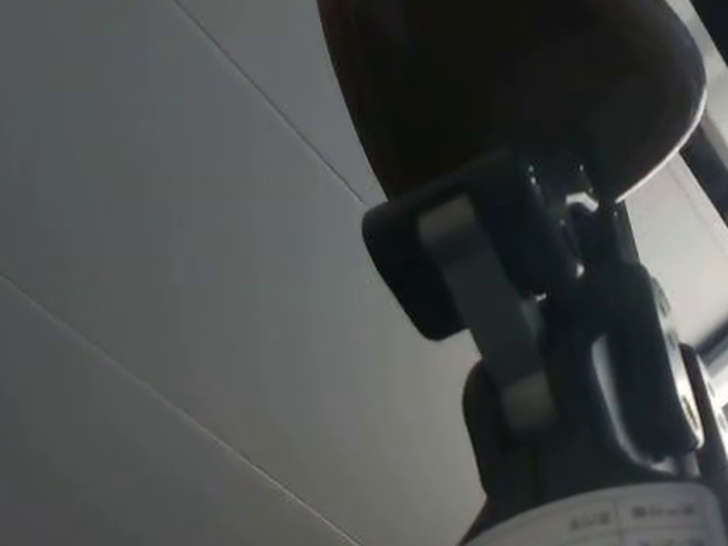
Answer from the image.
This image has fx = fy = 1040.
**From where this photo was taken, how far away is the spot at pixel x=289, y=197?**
1494 millimeters

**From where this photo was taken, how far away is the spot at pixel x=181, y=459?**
1655 millimeters

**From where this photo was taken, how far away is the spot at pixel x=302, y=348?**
1614 millimeters

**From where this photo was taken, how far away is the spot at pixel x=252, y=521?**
1749 millimeters

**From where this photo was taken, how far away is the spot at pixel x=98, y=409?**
1579 millimeters

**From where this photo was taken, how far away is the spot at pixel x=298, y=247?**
1535 millimeters

